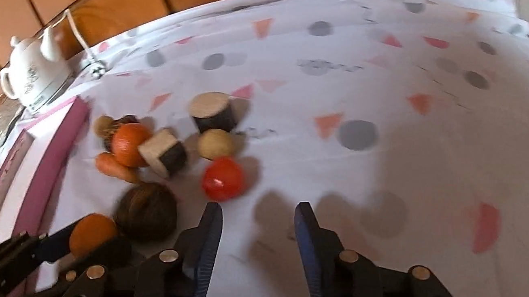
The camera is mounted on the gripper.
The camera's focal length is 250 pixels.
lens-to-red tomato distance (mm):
151
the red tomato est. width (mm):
28
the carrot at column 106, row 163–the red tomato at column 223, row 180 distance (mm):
119
